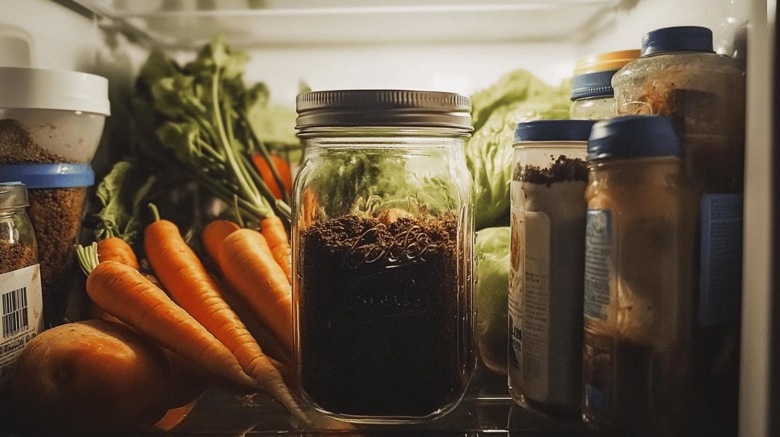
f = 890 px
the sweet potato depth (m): 0.454
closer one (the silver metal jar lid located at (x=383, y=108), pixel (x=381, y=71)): silver metal jar lid located at (x=383, y=108)
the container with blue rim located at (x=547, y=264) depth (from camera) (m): 0.424
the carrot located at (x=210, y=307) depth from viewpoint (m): 0.554
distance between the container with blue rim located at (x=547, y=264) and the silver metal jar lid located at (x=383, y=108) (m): 0.108
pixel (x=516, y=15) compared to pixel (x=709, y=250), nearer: pixel (x=709, y=250)
